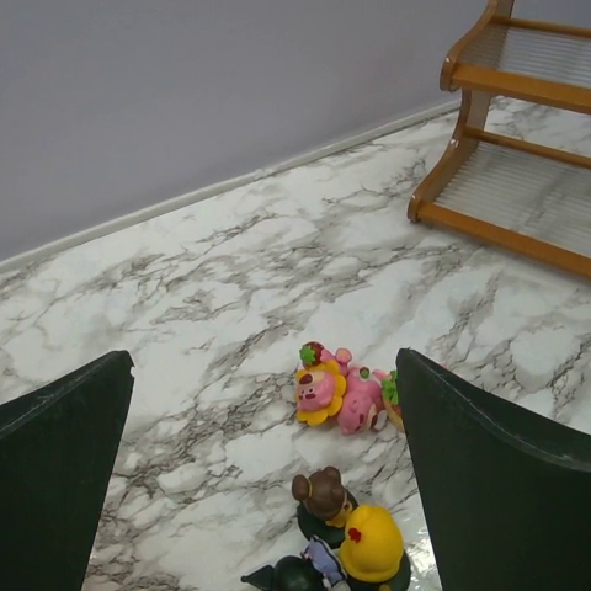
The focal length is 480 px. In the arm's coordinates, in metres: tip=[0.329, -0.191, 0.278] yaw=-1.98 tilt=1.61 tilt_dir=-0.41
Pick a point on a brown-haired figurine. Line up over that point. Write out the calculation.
Brown-haired figurine: at (326, 505)
Spot straight below the gripper: (303, 560)
Error right in the picture ≈ 0.018 m
Error up in the picture ≈ 0.029 m
Picture right, in the arm's axes = (cos(yaw), sin(yaw)) = (cos(-1.98), sin(-1.98)) = (-0.398, -0.917)
Picture up, in the arm's axes = (-sin(yaw), cos(yaw)) = (0.917, -0.398)
Move = error right · picture right + error up · picture up = 0.018 · (-0.398, -0.917) + 0.029 · (0.917, -0.398) = (0.019, -0.028) m
New position = tip + move = (0.329, -0.191) + (0.019, -0.028) = (0.348, -0.219) m
Distance to move = √(0.019² + (-0.028)²) = 0.034 m
Lined up already (within 0.02 m)? 0.034 ≥ 0.02, so no
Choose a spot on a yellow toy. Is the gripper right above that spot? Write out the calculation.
Yellow toy: at (372, 547)
Spot straight below the gripper: (303, 560)
Error right in the picture ≈ 0.045 m
Error up in the picture ≈ 0.000 m
Picture right, in the arm's axes = (cos(yaw), sin(yaw)) = (cos(-1.98), sin(-1.98)) = (-0.398, -0.917)
Picture up, in the arm's axes = (-sin(yaw), cos(yaw)) = (0.917, -0.398)
Move = error right · picture right + error up · picture up = 0.045 · (-0.398, -0.917) + 0.000 · (0.917, -0.398) = (-0.018, -0.041) m
New position = tip + move = (0.329, -0.191) + (-0.018, -0.041) = (0.311, -0.232) m
Distance to move = √((-0.018)² + (-0.041)²) = 0.045 m
Lined up (within 0.02 m)? 0.045 ≥ 0.02, so no
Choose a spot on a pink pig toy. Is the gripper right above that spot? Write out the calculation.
Pink pig toy: at (362, 413)
Spot straight below the gripper: (303, 560)
Error right in the picture ≈ 0.051 m
Error up in the picture ≈ 0.104 m
Picture right, in the arm's axes = (cos(yaw), sin(yaw)) = (cos(-1.98), sin(-1.98)) = (-0.398, -0.917)
Picture up, in the arm's axes = (-sin(yaw), cos(yaw)) = (0.917, -0.398)
Move = error right · picture right + error up · picture up = 0.051 · (-0.398, -0.917) + 0.104 · (0.917, -0.398) = (0.075, -0.088) m
New position = tip + move = (0.329, -0.191) + (0.075, -0.088) = (0.404, -0.279) m
Distance to move = √(0.075² + (-0.088)²) = 0.116 m
Lined up (within 0.02 m)? 0.116 ≥ 0.02, so no
